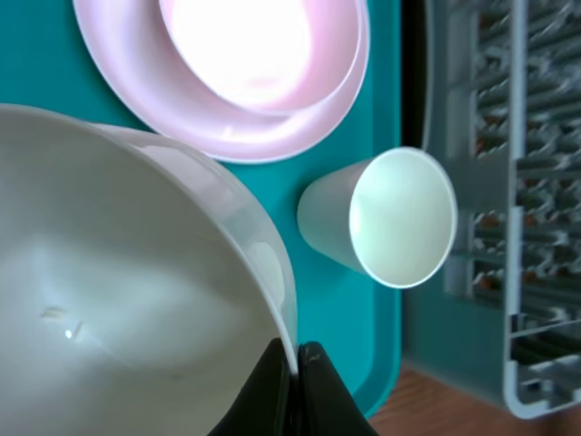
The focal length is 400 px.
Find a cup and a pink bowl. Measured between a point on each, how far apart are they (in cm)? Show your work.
Cup: pixel (377, 210), depth: about 28.1 cm
Pink bowl: pixel (269, 50), depth: about 26.2 cm
Offset across the image: about 13.0 cm
Depth offset = 28.1 - 26.2 = 1.9 cm
Straight-line distance = sqrt(offset across the image^2 + depth offset^2) = sqrt(13.0^2 + 1.9^2) = 13.1 cm
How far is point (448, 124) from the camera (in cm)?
27.4
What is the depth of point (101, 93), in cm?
22.7
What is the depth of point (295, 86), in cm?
26.6
